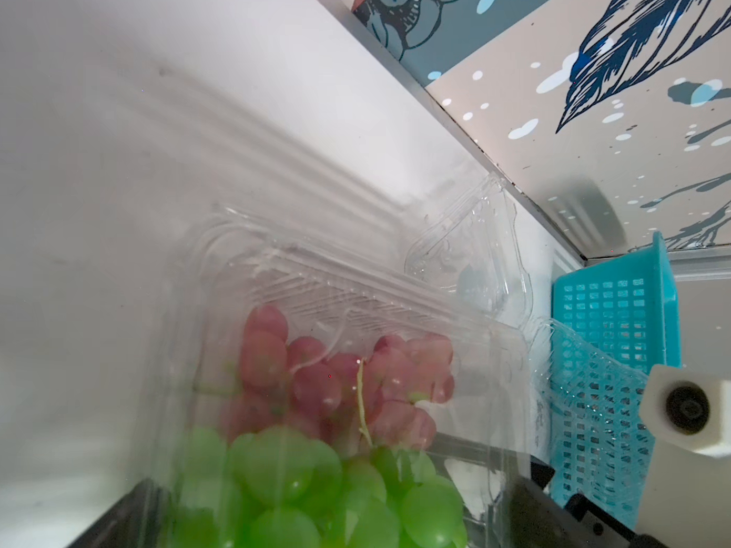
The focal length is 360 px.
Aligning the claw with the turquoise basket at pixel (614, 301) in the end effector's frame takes 30 cm to the right and 9 cm down.
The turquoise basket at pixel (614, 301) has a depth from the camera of 38 cm.
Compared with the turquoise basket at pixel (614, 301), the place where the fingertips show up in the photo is lower.
